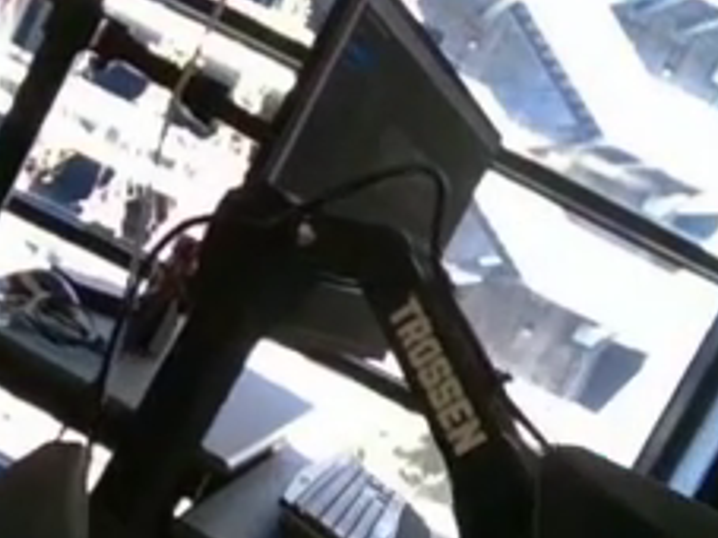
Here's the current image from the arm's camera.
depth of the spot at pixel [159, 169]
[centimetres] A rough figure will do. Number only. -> 317
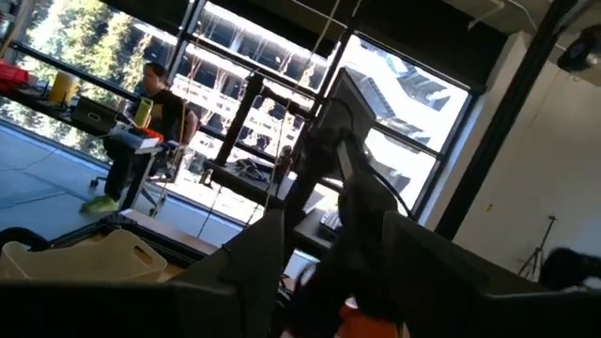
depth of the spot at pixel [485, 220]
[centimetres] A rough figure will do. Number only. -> 310
